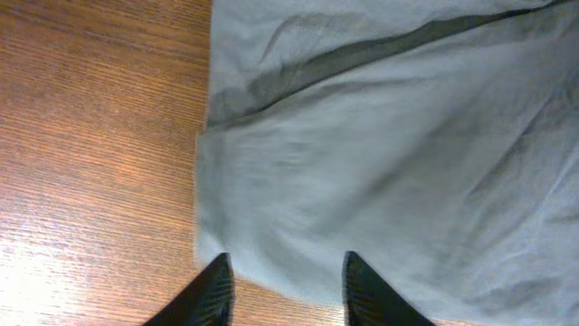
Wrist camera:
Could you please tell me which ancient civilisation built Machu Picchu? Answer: The Inca
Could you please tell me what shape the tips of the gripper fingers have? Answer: Roughly pointed, with angled sides
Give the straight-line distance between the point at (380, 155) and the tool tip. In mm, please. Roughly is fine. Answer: Approx. 145 millimetres.
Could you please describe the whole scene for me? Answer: A piece of grey fabric lies on a brown wooden surface, with folds and creases running across it. The bare wood shows along the left side, and the dark tips of a gripper are visible at the bottom edge.
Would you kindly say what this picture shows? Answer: The picture shows a grey cloth spread over a wooden surface, with two dark gripper fingers reaching in from below.
